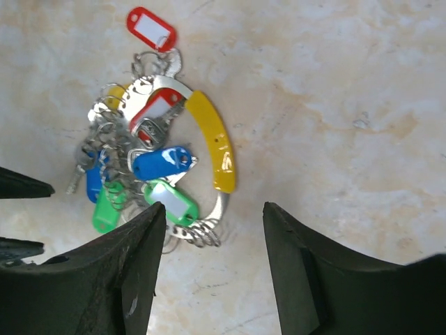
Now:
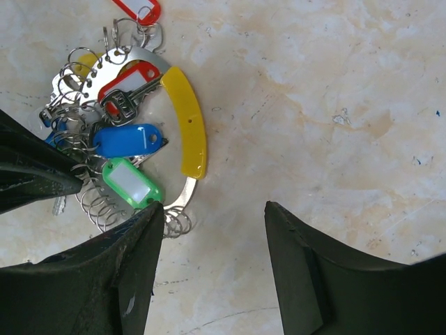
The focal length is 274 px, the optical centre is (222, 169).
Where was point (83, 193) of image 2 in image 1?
[128, 213]
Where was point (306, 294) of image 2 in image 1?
on the gripper
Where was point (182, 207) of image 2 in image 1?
[217, 219]
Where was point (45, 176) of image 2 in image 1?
moved
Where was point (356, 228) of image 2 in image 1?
[384, 229]
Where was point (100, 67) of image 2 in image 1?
[128, 98]
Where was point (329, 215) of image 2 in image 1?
[356, 218]
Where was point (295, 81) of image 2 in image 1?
[313, 90]
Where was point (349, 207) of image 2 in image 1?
[376, 209]
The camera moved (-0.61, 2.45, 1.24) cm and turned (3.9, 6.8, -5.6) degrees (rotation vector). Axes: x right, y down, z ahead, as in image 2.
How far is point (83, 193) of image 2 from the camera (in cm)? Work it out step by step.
Match in image 1: (128, 213)
Lens distortion: small
Corrected for the turn = (128, 213) rotated by (-3.9, -6.8, 5.6) degrees = (83, 223)
Shift in y = 223 - 193 = 30 px
Pixels from centre = 223 - 169 = 54 px
Depth = (focal length * move down - pixels from centre * move ahead) / shift = (274 * 2.45 - 54 * 1.24) / 30 = (671.3 - 66.96) / 30 = 604.34 / 30 = 20.1 cm
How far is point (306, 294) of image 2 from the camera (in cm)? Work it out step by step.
Match in image 1: it moves with the camera, so can't triangulate
Depth ~ 8.5 cm
